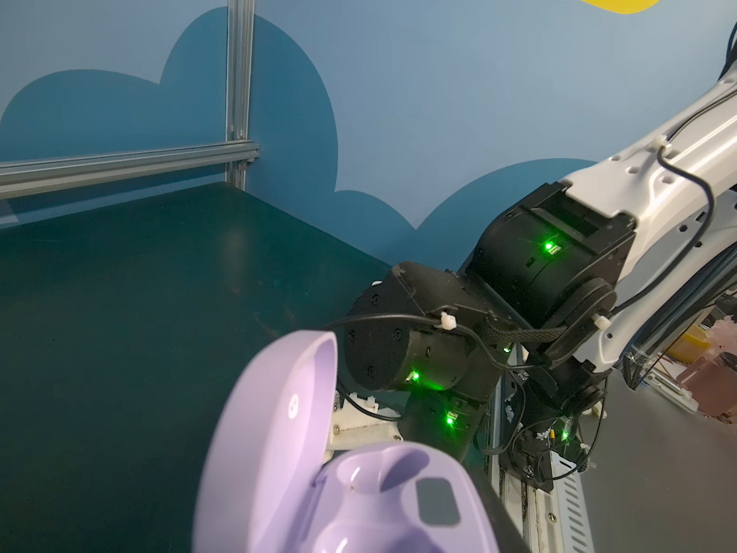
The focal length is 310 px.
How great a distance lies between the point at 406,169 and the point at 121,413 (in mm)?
595

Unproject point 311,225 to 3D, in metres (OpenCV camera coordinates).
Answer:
(-0.133, -0.107, 0.754)

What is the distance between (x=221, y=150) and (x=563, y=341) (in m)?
0.73

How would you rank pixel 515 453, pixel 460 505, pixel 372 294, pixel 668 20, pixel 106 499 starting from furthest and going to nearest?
pixel 668 20, pixel 515 453, pixel 106 499, pixel 372 294, pixel 460 505

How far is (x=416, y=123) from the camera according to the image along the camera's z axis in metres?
0.64

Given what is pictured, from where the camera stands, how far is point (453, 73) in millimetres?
582

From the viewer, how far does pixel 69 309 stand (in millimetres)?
389

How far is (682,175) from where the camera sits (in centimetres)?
18.9

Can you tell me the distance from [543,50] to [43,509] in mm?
791

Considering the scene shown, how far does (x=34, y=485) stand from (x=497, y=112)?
29.09 inches

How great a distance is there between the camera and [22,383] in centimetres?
30.8

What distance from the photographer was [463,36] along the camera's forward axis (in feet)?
1.83

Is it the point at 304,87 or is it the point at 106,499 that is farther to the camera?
the point at 304,87

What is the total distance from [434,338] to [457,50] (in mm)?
573

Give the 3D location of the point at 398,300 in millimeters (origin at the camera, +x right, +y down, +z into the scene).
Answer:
(18, 14, 177)

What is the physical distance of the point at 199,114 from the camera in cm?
68.7

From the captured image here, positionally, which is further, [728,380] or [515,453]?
[728,380]

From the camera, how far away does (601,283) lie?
0.17 m

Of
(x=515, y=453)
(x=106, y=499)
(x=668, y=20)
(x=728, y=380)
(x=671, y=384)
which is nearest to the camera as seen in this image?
(x=106, y=499)

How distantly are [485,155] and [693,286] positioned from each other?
39.7 centimetres

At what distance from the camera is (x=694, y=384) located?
60.8 cm

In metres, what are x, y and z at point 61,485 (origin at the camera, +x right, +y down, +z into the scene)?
(-0.251, 0.159, 0.252)

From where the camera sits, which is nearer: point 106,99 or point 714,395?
point 106,99
